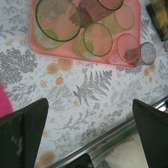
how far do I still have to push forward to be even with the tray near x=67, y=56
[1] 23.2 centimetres [2] 38.2 centimetres
Answer: 1
By how much, and which way, is the tray near x=67, y=56 off to the side of the gripper?
[1] right: 6.5 centimetres [2] left: 6.5 centimetres
Answer: 2
